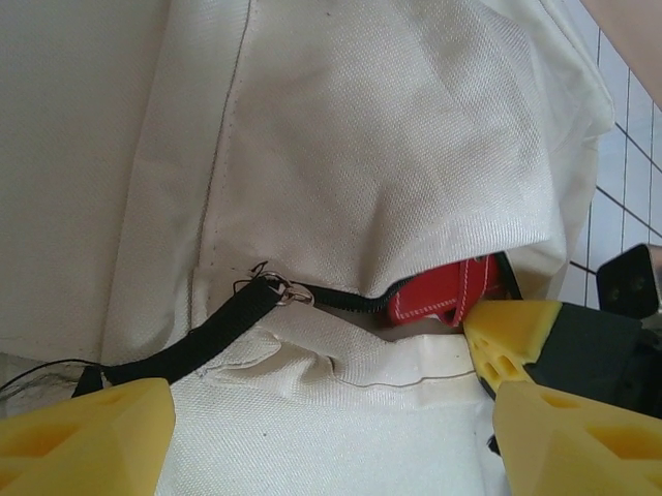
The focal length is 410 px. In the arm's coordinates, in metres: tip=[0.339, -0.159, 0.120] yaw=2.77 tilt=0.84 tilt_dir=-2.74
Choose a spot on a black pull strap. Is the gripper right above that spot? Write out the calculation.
Black pull strap: pixel (256, 300)
Spot straight below the gripper: (245, 368)
Offset right in the image ≈ -0.004 m
Offset up in the image ≈ 0.022 m
Image right, in the arm's axes = (cos(yaw), sin(yaw)) = (cos(2.77), sin(2.77)) = (-0.932, 0.363)
Image up, in the arm's axes = (-sin(yaw), cos(yaw)) = (-0.363, -0.932)
Move = offset right × image right + offset up × image up = -0.004 × (-0.932, 0.363) + 0.022 × (-0.363, -0.932) = (-0.004, -0.022) m
Target = tip + move = (0.339, -0.159) + (-0.004, -0.022) = (0.335, -0.181) m
Distance to move = √((-0.004)² + (-0.022)²) = 0.022 m
Lined up (within 0.02 m)? 0.022 ≥ 0.02, so no
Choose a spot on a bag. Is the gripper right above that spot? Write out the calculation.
Bag: pixel (357, 145)
Spot straight below the gripper: (245, 368)
Offset right in the image ≈ 0.028 m
Offset up in the image ≈ 0.072 m
Image right, in the arm's axes = (cos(yaw), sin(yaw)) = (cos(2.77), sin(2.77)) = (-0.932, 0.363)
Image up, in the arm's axes = (-sin(yaw), cos(yaw)) = (-0.363, -0.932)
Move = offset right × image right + offset up × image up = 0.028 × (-0.932, 0.363) + 0.072 × (-0.363, -0.932) = (-0.052, -0.057) m
Target = tip + move = (0.339, -0.159) + (-0.052, -0.057) = (0.287, -0.216) m
Distance to move = √((-0.052)² + (-0.057)²) = 0.077 m
Lined up (within 0.02 m)? 0.077 ≥ 0.02, so no
